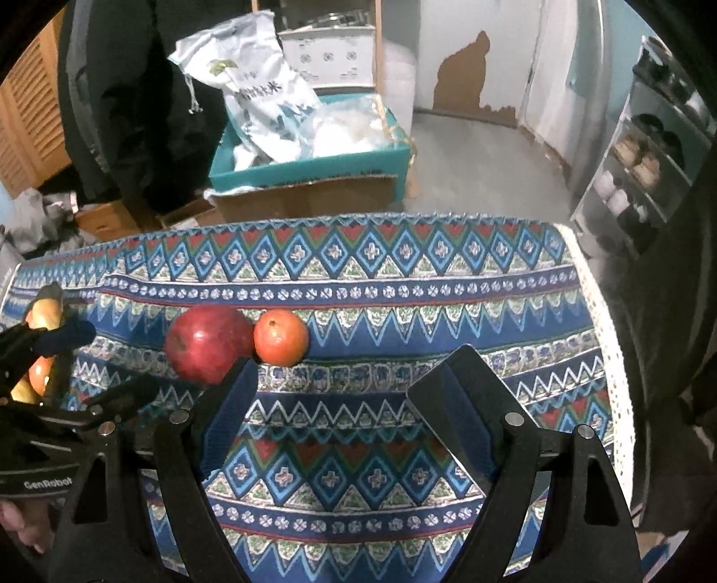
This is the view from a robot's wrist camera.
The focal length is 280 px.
How far is the surface at (549, 145) from me, looking through this camera? (Unit: metres)
1.090
Tell me whether the surface at (236, 152) is closer to the camera than the surface at (238, 333).
No
I want to know how far the surface at (549, 144) is from the camera. (Unit: metres)
1.089
What is the direct line distance between the surface at (549, 145) and the surface at (358, 498)? (Unit: metres)
1.760
The surface at (154, 293) or the surface at (184, 365), which one's closer?
surface at (184, 365)
What is the Euclidean distance between the surface at (236, 152) and the surface at (154, 293)? (Unit: metres)
0.365
If you stretched a string from the surface at (549, 144) straight to the surface at (238, 333), how long would it be? (Unit: metres)
1.746
Find the depth of the surface at (358, 498). (Unit: metres)
0.167
